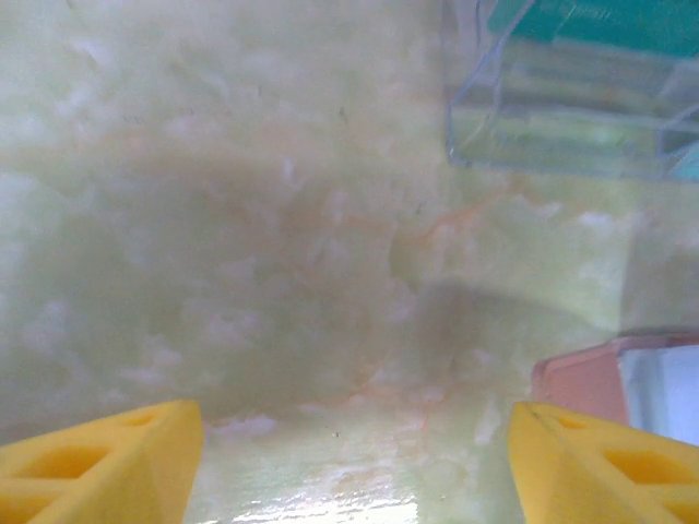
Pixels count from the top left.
Operator: Find the depth of the point at 283,193.
1. 28.0 cm 2. 14.2 cm
Robot: 2
Operator: How much is the distance from the point at 670,108 to the point at 324,395?
1. 18.6 cm 2. 40.1 cm
Robot: 1
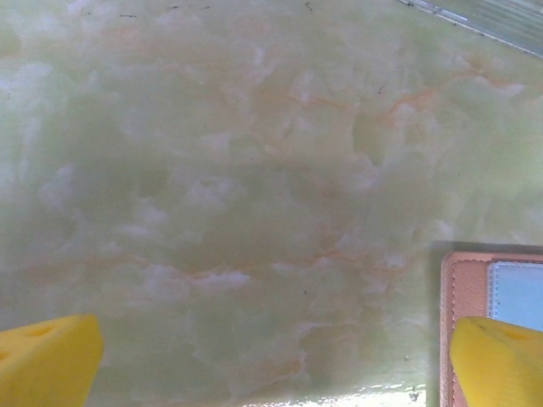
Operator: Find the depth of the point at 345,203.
1. 19.3 cm 2. 12.9 cm
Robot: 2
Operator: How much is the distance from the point at 25,51 to the point at 502,72?
1. 18.1 cm 2. 5.9 cm 3. 10.3 cm
Robot: 1
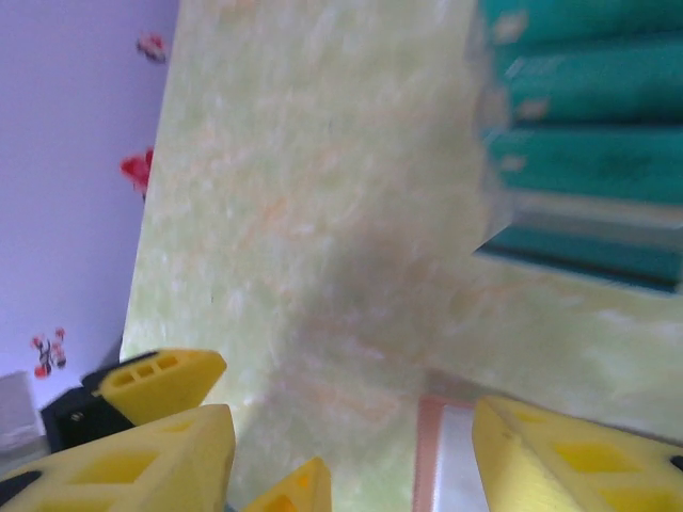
Operator: Find the depth of the point at 575,211.
1. 22.9 cm 2. 11.7 cm
Robot: 1
Operator: How much is the distance from the point at 550,446 to the point at 667,453?
Robot: 1.7 cm.
